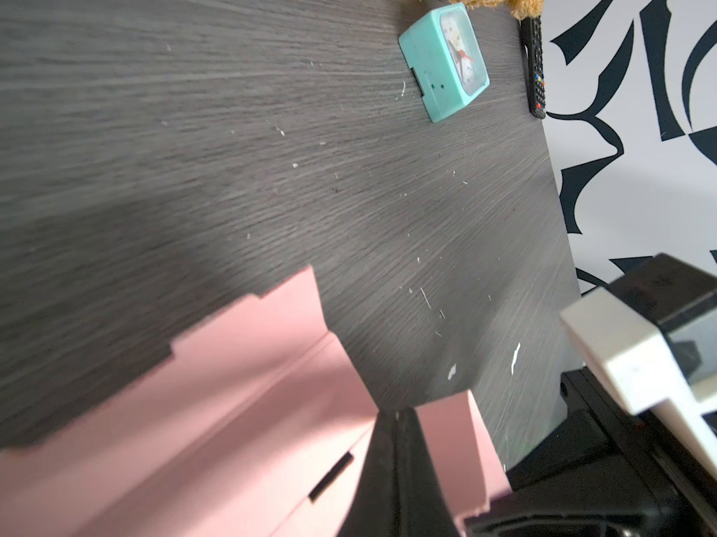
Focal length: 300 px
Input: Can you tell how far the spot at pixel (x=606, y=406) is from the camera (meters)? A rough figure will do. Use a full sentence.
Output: The estimated depth of the spot at pixel (x=606, y=406) from the camera is 0.14 meters.
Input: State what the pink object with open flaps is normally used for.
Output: Holding or packing things
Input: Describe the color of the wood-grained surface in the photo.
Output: The wood-grained surface is dark grey.
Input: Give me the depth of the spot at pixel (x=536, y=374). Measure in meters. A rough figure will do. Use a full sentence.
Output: The picture puts the spot at pixel (x=536, y=374) at a depth of 0.31 meters.
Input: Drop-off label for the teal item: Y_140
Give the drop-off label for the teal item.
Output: Y_140
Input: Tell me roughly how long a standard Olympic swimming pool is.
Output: A standard Olympic swimming pool is 50 meters long.
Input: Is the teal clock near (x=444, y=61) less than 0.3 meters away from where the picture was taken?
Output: yes
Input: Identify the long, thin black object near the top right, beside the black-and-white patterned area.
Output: It looks like a remote control.
